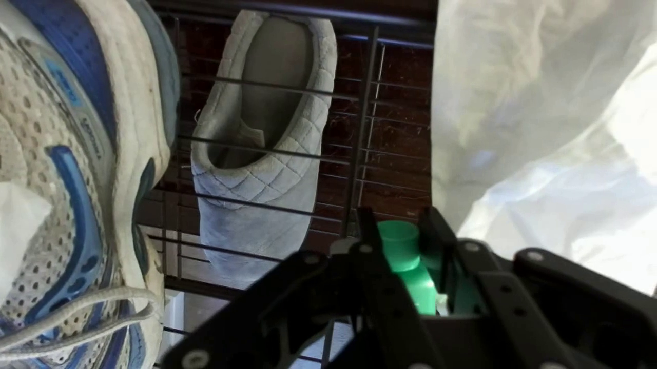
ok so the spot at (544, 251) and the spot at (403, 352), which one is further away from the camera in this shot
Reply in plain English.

The farther one is the spot at (544, 251).

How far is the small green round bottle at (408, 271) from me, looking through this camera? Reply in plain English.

Somewhere near 159 mm.

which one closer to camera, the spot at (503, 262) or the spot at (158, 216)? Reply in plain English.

The spot at (503, 262) is nearer the lens.

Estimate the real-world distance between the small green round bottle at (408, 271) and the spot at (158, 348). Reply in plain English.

Around 160 mm, point to point.

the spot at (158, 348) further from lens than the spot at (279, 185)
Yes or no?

no

